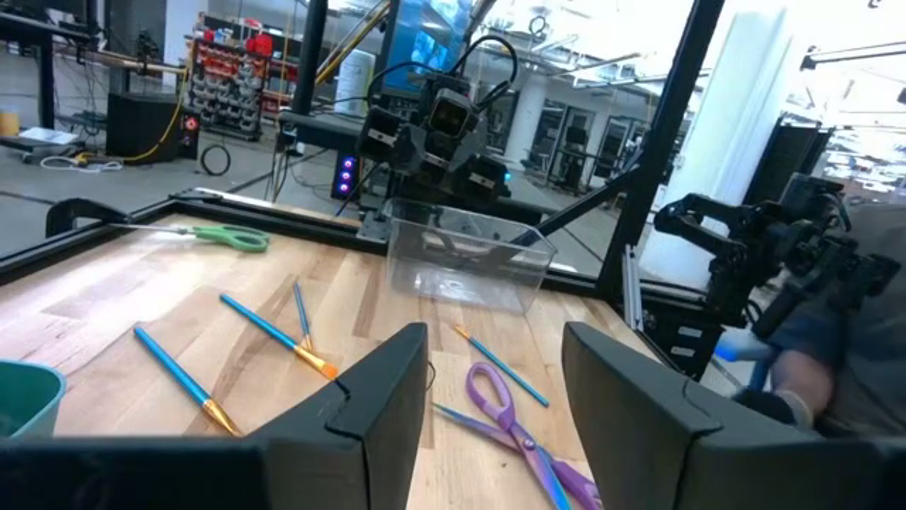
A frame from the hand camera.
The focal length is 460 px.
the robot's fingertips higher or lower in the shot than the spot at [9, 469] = Higher.
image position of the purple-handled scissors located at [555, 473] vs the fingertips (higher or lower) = Lower.
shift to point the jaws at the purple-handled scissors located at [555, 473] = 6.7 cm right, then 22.4 cm down.
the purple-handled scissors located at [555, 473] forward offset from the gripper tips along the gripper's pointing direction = 18.2 cm.
